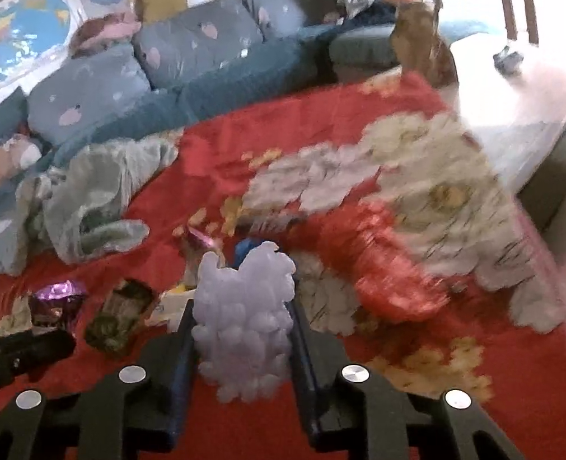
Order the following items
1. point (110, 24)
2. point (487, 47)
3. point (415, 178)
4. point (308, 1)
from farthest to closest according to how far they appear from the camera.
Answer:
1. point (308, 1)
2. point (110, 24)
3. point (487, 47)
4. point (415, 178)

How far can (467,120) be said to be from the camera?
2.347 feet

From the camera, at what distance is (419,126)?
43.3cm

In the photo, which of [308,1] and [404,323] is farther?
[308,1]

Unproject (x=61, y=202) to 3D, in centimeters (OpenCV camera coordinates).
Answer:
(-33.9, -4.3, 45.3)

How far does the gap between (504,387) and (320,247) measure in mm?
178

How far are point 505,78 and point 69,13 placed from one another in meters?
2.935

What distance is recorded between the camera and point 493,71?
0.921 meters

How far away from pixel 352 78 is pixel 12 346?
204.2cm

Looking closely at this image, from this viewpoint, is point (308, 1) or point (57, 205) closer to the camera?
point (57, 205)

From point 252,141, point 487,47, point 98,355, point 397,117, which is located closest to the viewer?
point 98,355

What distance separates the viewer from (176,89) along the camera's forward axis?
1.929 meters

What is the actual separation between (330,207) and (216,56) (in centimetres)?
243.9

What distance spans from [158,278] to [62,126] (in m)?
2.322

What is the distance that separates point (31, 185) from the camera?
451mm

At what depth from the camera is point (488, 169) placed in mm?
314

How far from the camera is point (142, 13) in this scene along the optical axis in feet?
7.256

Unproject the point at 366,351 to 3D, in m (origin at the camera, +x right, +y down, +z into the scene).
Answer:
(0.059, 0.082, 0.220)

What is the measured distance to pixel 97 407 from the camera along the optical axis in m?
0.059

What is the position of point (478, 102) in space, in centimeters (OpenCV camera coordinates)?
(53.4, -33.3, 77.4)

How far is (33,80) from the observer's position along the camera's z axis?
2.069 meters

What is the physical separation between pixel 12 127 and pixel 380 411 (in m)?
2.901
